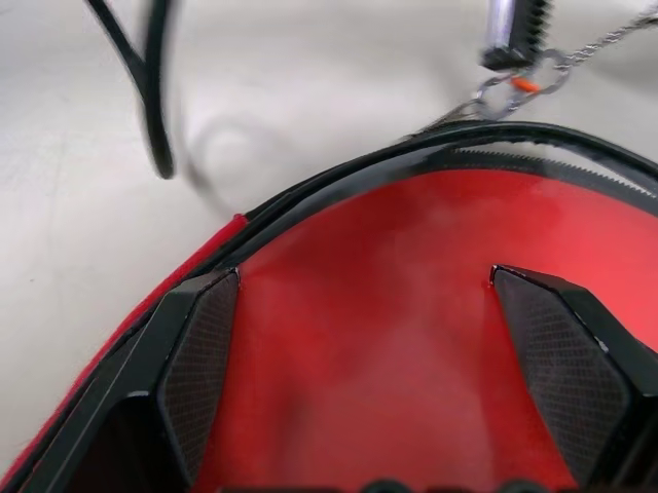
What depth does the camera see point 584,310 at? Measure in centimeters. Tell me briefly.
7.0 cm or so.
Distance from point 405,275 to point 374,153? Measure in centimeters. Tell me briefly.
approx 3.6 cm
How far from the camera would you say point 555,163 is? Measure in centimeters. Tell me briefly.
12.8 cm from the camera.
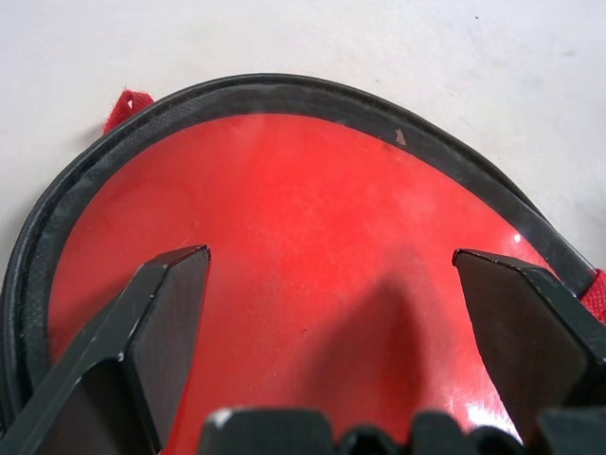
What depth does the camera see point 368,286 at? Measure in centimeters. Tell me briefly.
11.6 cm or so.
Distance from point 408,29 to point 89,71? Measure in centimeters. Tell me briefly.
approx 16.3 cm
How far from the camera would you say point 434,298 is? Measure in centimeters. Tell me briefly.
11.9 cm from the camera.
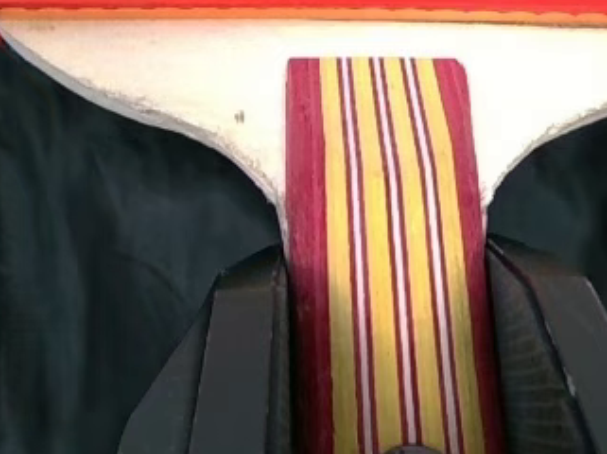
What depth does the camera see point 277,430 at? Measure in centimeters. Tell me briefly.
6.6 cm or so.
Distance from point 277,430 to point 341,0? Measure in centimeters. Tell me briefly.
approx 6.7 cm
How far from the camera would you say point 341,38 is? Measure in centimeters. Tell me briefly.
10.6 cm from the camera.
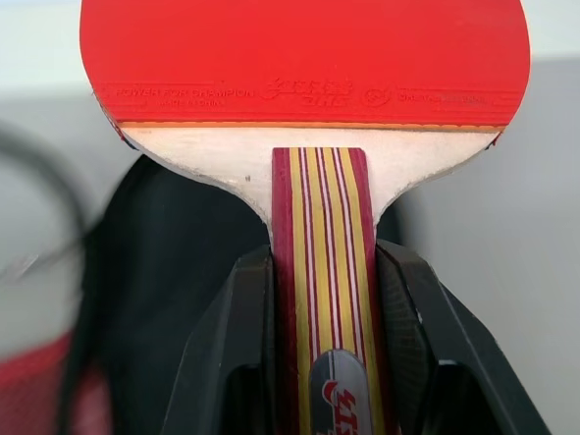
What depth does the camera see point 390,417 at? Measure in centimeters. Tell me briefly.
7.3 cm or so.
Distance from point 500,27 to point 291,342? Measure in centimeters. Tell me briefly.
approx 11.9 cm
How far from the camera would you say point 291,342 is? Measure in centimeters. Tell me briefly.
7.7 cm from the camera.
